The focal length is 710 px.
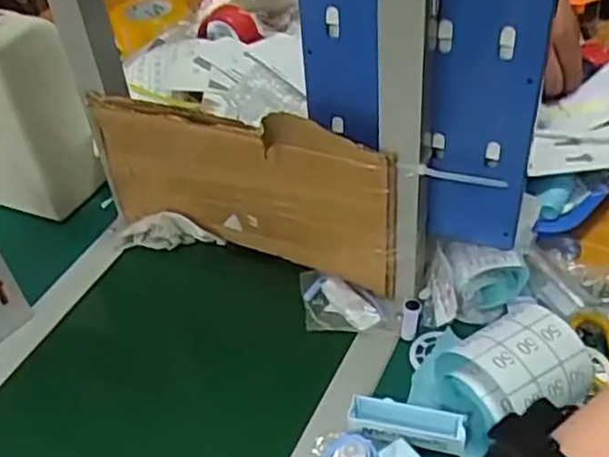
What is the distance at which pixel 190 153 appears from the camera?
0.74 meters

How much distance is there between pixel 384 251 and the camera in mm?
705

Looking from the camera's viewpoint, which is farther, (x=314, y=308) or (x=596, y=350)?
(x=314, y=308)

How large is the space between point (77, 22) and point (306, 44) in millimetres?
230

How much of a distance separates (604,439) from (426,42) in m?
0.35

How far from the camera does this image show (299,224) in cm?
74.7

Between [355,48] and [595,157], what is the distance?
1.068 ft

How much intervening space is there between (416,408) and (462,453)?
54 millimetres

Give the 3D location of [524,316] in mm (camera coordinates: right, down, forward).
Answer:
(191, 76, 614)

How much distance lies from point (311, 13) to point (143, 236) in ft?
1.13

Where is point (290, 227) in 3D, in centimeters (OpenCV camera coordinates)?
(-1.4, -0.1, 75.8)

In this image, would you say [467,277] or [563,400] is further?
[467,277]

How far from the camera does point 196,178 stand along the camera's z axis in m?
0.77

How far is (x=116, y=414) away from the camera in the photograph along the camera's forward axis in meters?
1.01

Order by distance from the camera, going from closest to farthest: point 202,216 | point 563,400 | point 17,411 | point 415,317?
point 563,400 → point 415,317 → point 202,216 → point 17,411

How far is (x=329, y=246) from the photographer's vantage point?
2.448 ft

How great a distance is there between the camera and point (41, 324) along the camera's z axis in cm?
77.2

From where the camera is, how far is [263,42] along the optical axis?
87.6 centimetres

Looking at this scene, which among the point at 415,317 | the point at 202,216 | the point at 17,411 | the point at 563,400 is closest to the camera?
the point at 563,400

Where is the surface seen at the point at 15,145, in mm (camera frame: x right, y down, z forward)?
(-336, -96, 826)

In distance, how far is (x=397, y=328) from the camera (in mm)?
712

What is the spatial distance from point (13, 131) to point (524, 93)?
0.56 m

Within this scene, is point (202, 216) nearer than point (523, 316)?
No
